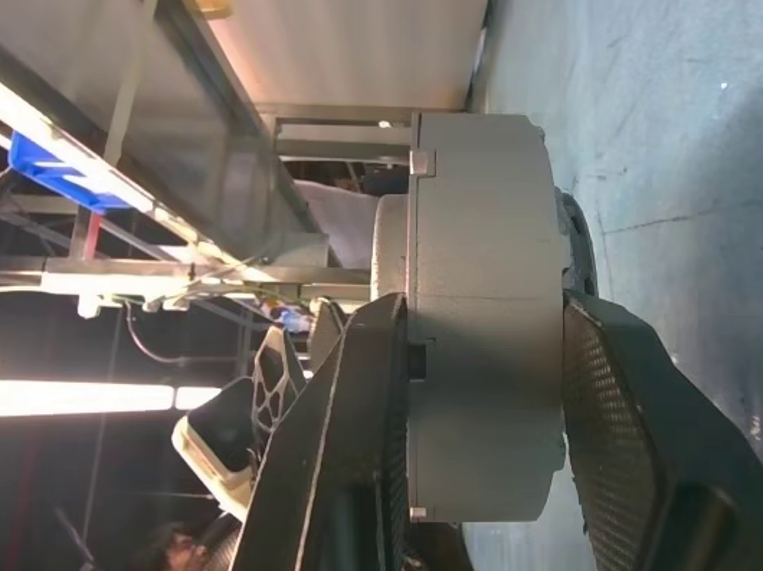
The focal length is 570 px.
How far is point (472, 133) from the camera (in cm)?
10.9
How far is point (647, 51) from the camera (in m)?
0.203
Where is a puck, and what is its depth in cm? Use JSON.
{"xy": [481, 216], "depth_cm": 9.6}
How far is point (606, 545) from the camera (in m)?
0.072
